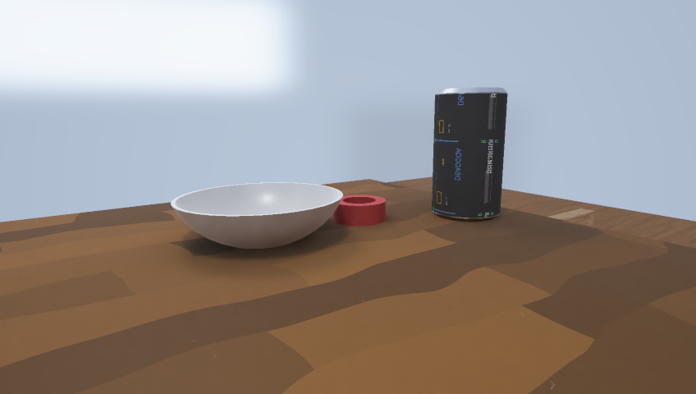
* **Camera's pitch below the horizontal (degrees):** 11°
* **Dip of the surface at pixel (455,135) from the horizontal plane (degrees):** 90°
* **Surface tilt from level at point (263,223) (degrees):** 61°
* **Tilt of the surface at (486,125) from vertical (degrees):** 0°
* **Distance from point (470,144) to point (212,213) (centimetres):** 23.7 centimeters
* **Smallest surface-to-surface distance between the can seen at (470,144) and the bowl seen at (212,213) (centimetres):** 10.1 centimeters
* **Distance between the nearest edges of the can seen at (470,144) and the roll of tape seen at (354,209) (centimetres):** 4.9 centimeters
